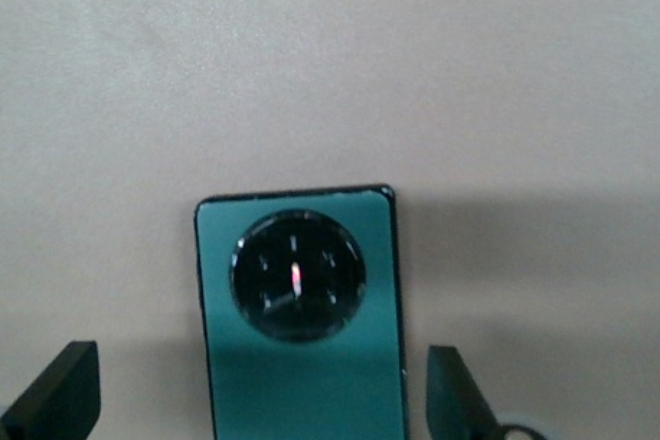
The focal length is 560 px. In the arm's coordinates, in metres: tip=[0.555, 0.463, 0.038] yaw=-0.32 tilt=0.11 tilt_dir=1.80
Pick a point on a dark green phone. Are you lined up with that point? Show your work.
Dark green phone: at (301, 383)
Where the gripper would land: (278, 323)
Error right in the picture: about 0.007 m
Error up in the picture: about -0.023 m
Picture right, in the arm's axes = (cos(yaw), sin(yaw)) = (cos(-0.32), sin(-0.32)) = (0.949, -0.315)
Picture up, in the arm's axes = (-sin(yaw), cos(yaw)) = (0.315, 0.949)
Move = error right * picture right + error up * picture up = 0.007 * (0.949, -0.315) + (-0.023) * (0.315, 0.949) = (-0.001, -0.024) m
New position = tip + move = (0.555, 0.463) + (-0.001, -0.024) = (0.554, 0.439) m
Length of the move = sqrt((-0.001)^2 + (-0.024)^2) = 0.024 m
Lined up (within 0.02 m)? 0.024 >= 0.02, so no
